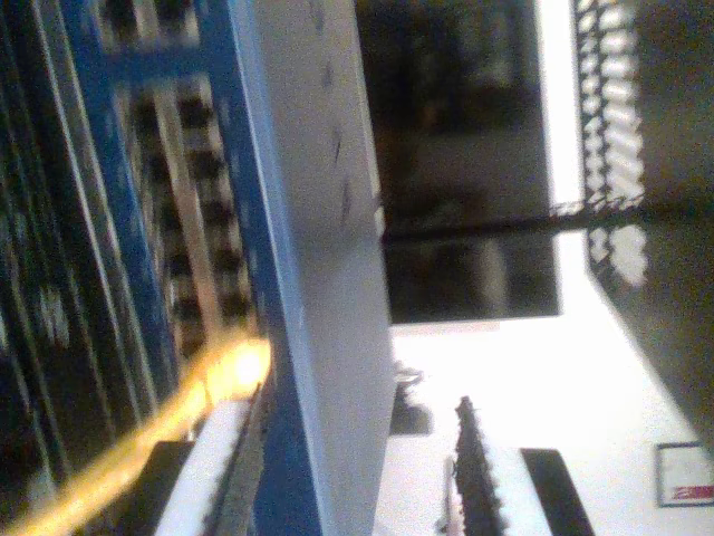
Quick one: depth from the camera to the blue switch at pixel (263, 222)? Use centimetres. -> The depth is 17.9 cm.
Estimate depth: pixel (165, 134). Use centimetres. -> About 17.4 cm from the camera.
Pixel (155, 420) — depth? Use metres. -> Roughly 0.193 m from the viewpoint.
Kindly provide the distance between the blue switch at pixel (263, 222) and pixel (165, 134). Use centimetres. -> The distance is about 3.3 cm.
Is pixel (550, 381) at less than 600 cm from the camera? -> Yes
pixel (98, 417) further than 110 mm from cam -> Yes
